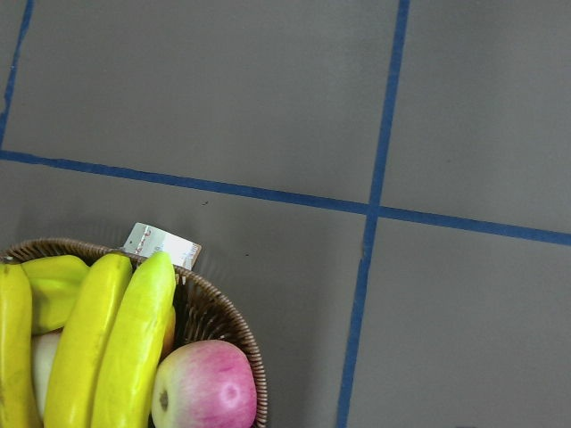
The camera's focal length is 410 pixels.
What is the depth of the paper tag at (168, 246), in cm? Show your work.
Actual size ≈ 7.1 cm
Edges: (129, 236), (197, 255)
Size in pixels = √((197 − 129)² + (255 − 236)²) = 71 px
Distance from the camera = focal length × actual size / size in pixels = 410 × 7.1 / 71 = 41.0 cm
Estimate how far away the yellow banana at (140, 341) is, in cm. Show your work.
Actual size ≈ 3.8 cm
Edges: (110, 336), (161, 346)
Size in pixels = √((161 − 110)² + (346 − 336)²) = 52 px
Distance from the camera = focal length × actual size / size in pixels = 410 × 3.8 / 52 = 30.0 cm
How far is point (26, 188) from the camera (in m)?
0.432
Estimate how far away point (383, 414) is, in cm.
36.1
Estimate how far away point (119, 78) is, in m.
0.429
